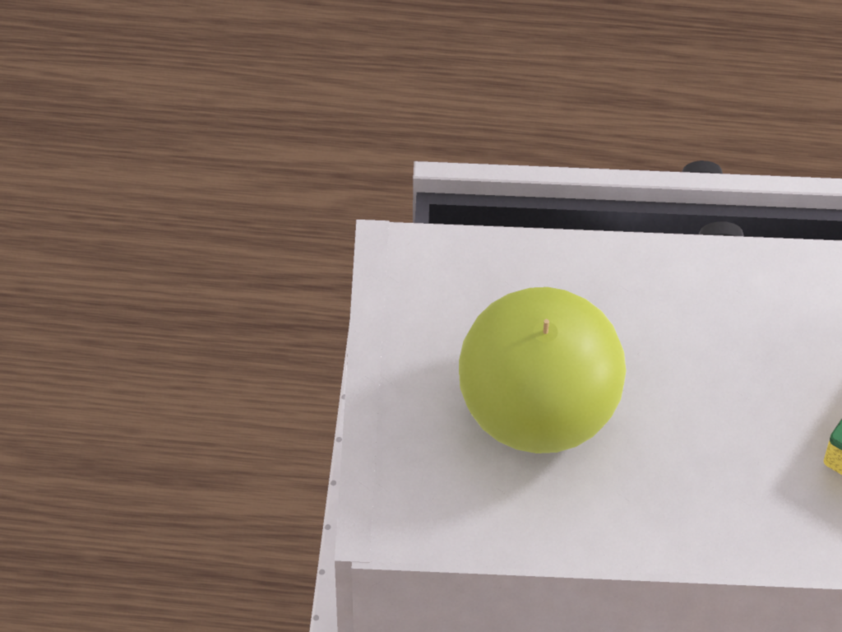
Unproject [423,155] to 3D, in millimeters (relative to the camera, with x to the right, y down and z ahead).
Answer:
(3, -172, 3066)

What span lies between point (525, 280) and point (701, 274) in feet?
0.303

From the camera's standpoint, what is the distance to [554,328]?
4.553ft

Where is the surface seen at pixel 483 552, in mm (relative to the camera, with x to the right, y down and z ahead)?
(31, 117, 1412)

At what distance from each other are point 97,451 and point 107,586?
151mm

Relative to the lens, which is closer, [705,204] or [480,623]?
[480,623]

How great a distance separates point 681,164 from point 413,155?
28.9 centimetres

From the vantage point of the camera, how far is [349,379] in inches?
57.47

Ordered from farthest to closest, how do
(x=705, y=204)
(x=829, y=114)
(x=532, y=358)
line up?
(x=829, y=114) > (x=705, y=204) > (x=532, y=358)

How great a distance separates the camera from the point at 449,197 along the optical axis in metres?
1.682

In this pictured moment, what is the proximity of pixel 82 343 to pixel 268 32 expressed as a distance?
435 mm

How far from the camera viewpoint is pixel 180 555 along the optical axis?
9.272 feet

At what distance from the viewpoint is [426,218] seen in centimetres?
167.5

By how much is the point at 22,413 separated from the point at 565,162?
2.102ft

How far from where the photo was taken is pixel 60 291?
297.7 cm

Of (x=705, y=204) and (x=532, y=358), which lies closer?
(x=532, y=358)

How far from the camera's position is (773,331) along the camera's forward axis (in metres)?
1.477

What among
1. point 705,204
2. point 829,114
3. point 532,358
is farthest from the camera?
point 829,114

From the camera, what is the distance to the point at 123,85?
310.8cm

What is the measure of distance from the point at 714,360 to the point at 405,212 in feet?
5.171

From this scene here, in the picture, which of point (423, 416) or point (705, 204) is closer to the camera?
point (423, 416)

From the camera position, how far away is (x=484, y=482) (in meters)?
1.431

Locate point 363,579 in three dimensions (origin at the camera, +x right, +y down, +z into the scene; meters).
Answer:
(-0.029, 0.131, 1.418)
